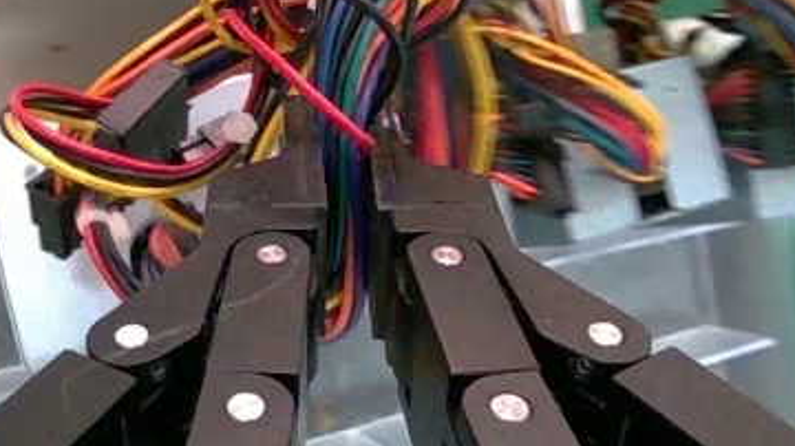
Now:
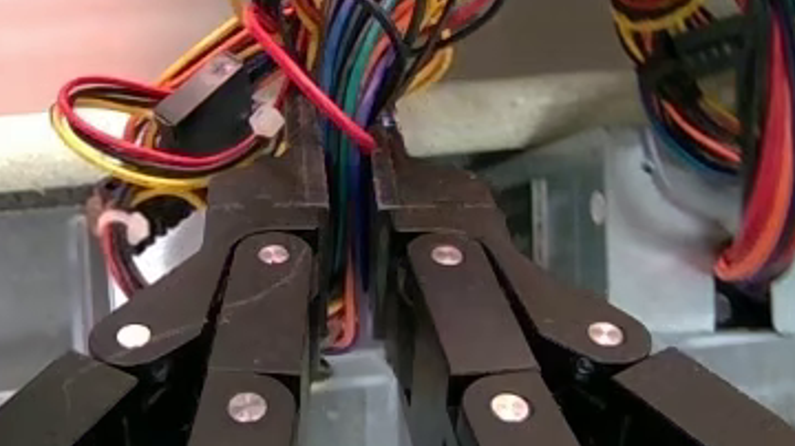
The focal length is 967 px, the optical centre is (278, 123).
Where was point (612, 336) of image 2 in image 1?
on the gripper
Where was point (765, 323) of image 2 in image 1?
hidden
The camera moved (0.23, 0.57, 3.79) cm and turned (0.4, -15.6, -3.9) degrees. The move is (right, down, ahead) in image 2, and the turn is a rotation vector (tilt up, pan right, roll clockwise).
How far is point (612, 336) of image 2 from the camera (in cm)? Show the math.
Match in image 1: it moves with the camera, so can't triangulate
Depth ≈ 10.3 cm
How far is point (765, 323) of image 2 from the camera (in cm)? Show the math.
Match in image 1: hidden, so can't triangulate
Depth ≈ 31.0 cm
